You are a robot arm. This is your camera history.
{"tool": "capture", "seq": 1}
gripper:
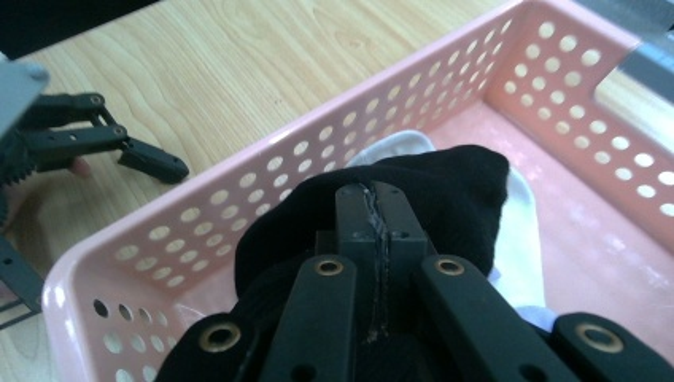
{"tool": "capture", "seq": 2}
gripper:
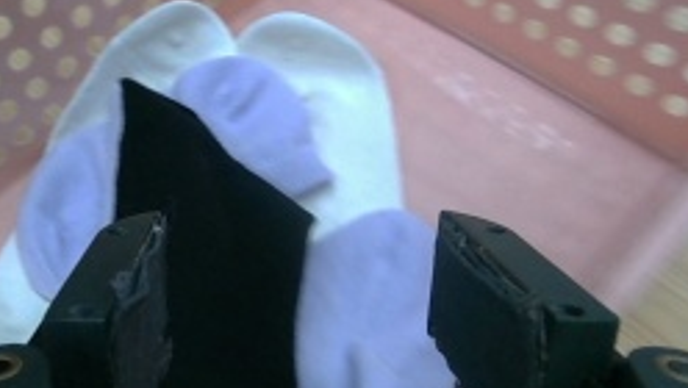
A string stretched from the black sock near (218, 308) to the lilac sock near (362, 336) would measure 6 cm.
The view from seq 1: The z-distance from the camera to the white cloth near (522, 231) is 21 cm.
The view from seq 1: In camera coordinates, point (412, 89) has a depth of 19 cm.
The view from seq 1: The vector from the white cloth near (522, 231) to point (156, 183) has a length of 25 cm.
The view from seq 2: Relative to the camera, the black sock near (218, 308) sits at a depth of 17 cm.
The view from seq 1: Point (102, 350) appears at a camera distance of 13 cm.
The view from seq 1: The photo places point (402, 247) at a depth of 8 cm.
